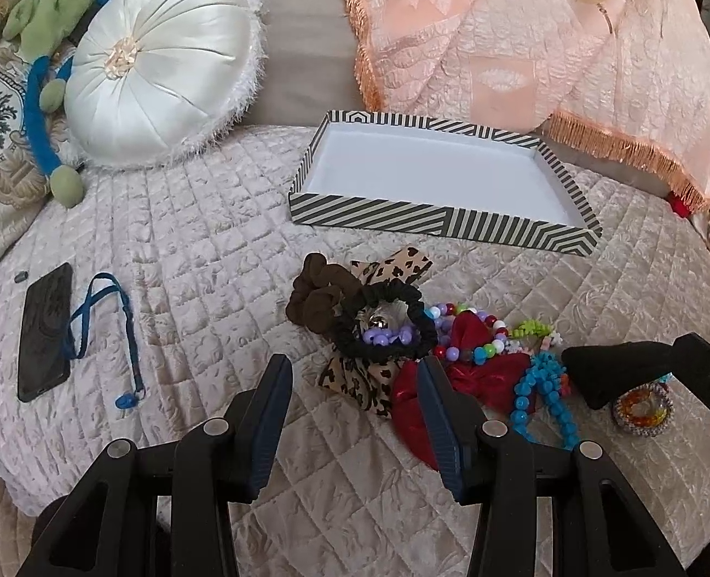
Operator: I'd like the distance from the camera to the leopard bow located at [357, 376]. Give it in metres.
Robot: 0.20 m
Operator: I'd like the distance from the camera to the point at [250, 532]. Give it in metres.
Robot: 0.16 m
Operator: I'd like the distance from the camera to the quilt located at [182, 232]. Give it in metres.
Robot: 0.32 m
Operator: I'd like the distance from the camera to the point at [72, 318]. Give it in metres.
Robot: 0.23 m
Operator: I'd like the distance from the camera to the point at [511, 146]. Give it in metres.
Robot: 0.44 m
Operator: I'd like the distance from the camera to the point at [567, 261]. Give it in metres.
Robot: 0.31 m
